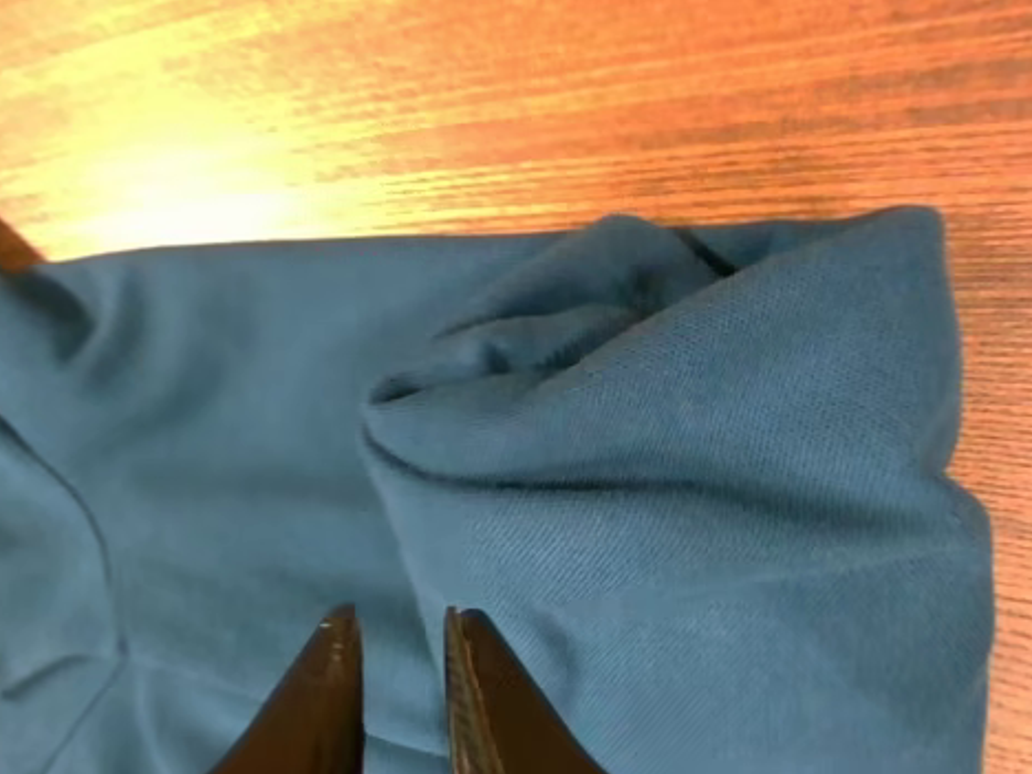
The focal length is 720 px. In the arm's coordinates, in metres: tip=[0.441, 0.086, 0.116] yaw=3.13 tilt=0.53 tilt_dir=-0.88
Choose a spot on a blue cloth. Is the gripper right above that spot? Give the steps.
Blue cloth: pixel (594, 433)
Going straight down, the gripper lands at: (538, 514)
Error right in the picture ≈ 0.012 m
Error up in the picture ≈ 0.019 m
Picture right, in the arm's axes = (cos(yaw), sin(yaw)) = (cos(3.13), sin(3.13)) = (-1.000, 0.012)
Picture up, in the arm's axes = (-sin(yaw), cos(yaw)) = (-0.012, -1.000)
Move = error right * picture right + error up * picture up = 0.012 * (-1.000, 0.012) + 0.019 * (-0.012, -1.000) = (-0.012, -0.019) m
Goal = tip + move = (0.441, 0.086) + (-0.012, -0.019) = (0.429, 0.067) m
Length of the move = sqrt((-0.012)^2 + (-0.019)^2) = 0.022 m
Lined up (within 0.02 m)? 0.022 >= 0.02, so no
